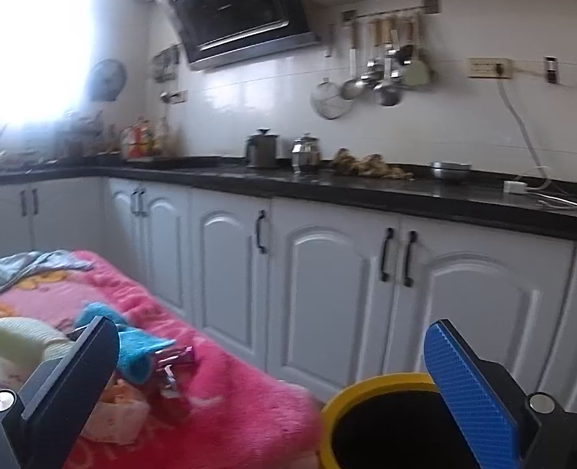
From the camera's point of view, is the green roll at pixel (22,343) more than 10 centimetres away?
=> Yes
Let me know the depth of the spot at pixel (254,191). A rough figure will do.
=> 109 centimetres
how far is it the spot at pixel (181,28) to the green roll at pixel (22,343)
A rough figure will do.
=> 206 centimetres
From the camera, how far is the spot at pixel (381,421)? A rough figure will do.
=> 50 centimetres
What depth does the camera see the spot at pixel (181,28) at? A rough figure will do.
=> 184 centimetres
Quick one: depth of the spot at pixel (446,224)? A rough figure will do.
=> 74 centimetres
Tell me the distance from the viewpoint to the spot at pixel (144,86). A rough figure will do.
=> 242 centimetres
